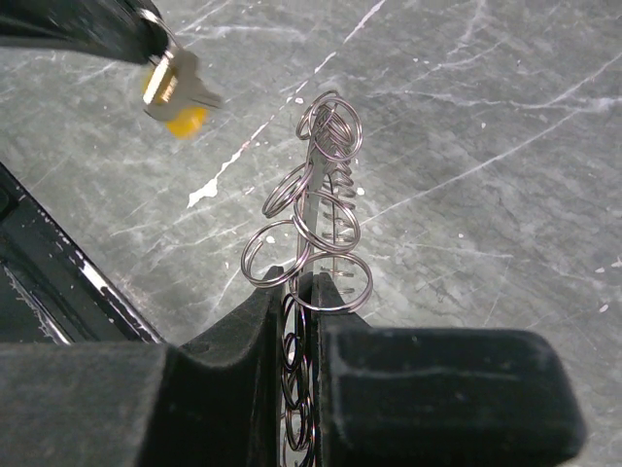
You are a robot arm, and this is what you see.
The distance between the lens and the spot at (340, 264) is 348 mm.
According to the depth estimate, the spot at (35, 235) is 382 mm from the camera.
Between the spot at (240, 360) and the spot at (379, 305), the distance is 285 mm.
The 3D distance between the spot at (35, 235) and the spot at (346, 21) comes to 385 mm.
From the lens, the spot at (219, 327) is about 89 mm away.
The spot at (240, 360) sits 62 mm from the camera.
